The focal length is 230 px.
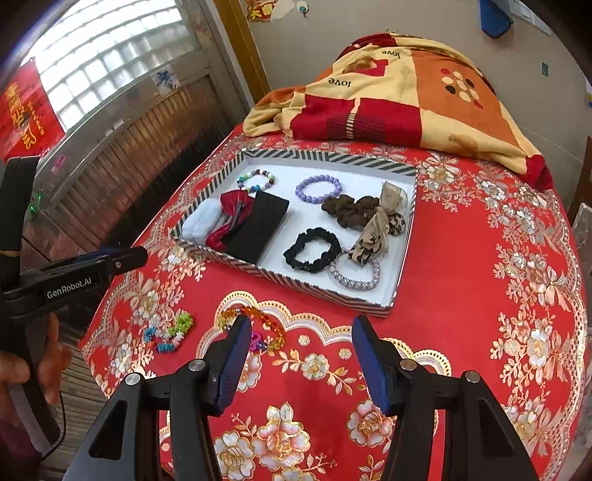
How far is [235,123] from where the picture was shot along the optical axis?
70.1 cm

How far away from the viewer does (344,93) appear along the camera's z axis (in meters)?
0.408

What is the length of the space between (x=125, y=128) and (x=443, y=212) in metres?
0.691

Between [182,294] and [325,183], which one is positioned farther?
[325,183]

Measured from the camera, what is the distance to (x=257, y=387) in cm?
21.4

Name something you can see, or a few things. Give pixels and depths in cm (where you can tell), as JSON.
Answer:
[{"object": "silver bracelet", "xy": [355, 276]}, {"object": "striped-rim white tray", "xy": [322, 292], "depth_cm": 22.5}]

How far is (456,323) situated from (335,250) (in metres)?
0.165

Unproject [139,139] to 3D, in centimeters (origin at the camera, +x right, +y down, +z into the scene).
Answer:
(-41.0, -31.8, 42.1)

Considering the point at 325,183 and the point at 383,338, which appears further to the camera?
the point at 325,183

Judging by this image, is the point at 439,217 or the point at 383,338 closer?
the point at 383,338

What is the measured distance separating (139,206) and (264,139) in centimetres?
37.4

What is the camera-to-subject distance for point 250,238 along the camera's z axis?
0.915 ft

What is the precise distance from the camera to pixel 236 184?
40.8 centimetres

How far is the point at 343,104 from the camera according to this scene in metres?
0.411

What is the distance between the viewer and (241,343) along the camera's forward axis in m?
0.101

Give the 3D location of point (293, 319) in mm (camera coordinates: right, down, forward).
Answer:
(-5, 63, 246)

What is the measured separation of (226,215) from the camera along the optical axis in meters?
0.346

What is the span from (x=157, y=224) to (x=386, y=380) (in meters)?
0.497
